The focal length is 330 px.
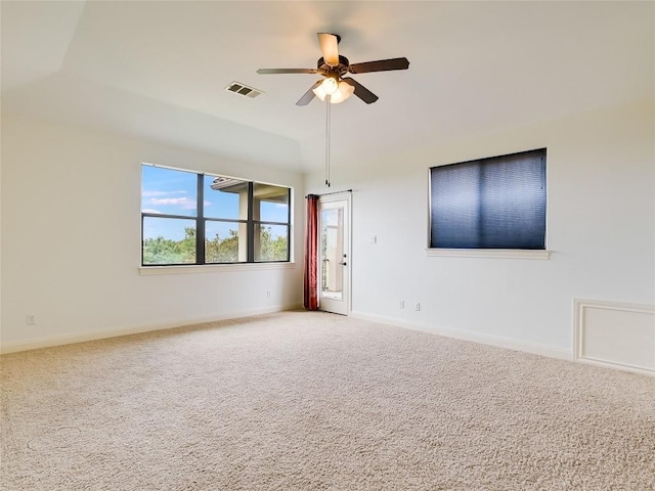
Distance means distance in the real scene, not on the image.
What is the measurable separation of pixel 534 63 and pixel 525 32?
20.6 inches

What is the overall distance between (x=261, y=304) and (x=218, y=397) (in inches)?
135

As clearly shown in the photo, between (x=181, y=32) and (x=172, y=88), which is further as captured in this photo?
(x=172, y=88)

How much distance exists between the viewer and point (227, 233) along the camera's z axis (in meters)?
5.79

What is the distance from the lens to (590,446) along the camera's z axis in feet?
6.88

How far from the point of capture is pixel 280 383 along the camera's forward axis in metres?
3.03

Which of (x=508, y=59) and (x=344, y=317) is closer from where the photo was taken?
(x=508, y=59)

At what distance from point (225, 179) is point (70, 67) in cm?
266

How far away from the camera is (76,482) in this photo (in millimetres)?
1743

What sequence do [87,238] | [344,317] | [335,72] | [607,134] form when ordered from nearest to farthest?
[335,72] < [607,134] < [87,238] < [344,317]

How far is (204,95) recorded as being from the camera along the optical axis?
400 cm

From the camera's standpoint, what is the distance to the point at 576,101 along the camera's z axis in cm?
359

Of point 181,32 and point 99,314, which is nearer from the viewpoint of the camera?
point 181,32

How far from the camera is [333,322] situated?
5.46m

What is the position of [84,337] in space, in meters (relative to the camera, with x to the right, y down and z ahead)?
(-3.11, 1.17, 4.25)

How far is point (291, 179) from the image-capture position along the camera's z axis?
6637mm

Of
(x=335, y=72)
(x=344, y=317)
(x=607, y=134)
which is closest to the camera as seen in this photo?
(x=335, y=72)

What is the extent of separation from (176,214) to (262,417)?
3746mm

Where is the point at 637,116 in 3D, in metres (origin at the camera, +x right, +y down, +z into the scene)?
(3.16, -1.32, 3.40)

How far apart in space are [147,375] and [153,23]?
3.13m

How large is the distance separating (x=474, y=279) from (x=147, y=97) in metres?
4.77

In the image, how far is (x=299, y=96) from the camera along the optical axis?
404 centimetres

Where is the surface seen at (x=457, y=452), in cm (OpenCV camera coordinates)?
(79, 126, 202)
